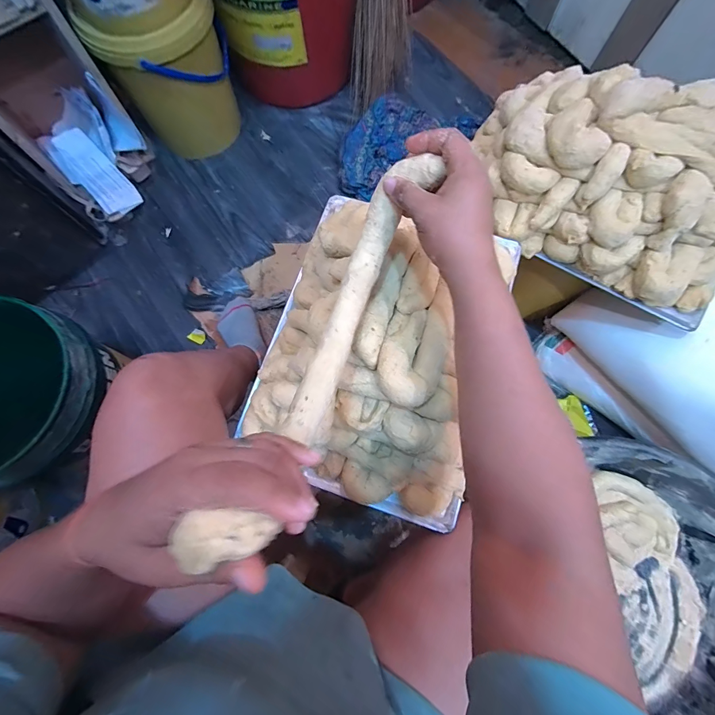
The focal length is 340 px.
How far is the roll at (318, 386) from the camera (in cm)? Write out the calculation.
Endpoints: (443, 160), (195, 576)
True size ≈ 36.2 cm
Apparent size = √((443 - 195)² + (576 - 160)²) = 484 px
Distance from the camera = focal length × true size / apparent size = 340 × 36.2 / 484 = 25.4 cm
